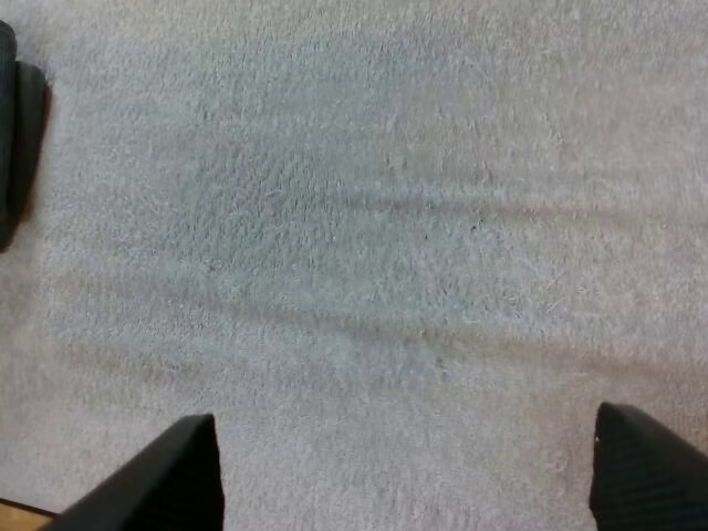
<question>Compute the depth of the spot at [96, 228] in camera coordinates. In millimeters, please. No need to be exact.</question>
<answer>448</answer>
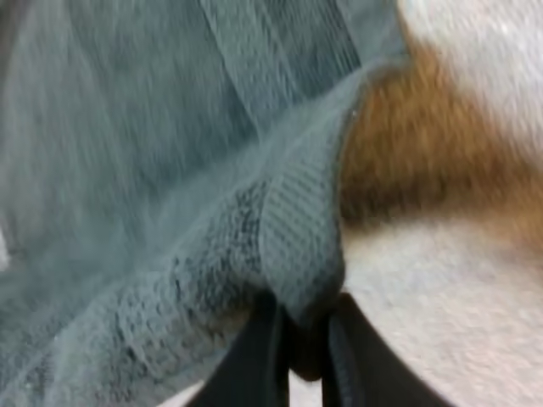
<question>Compute the depth of the spot at [224, 97] in camera coordinates. In millimeters, please. No need to be exact.</question>
<answer>230</answer>
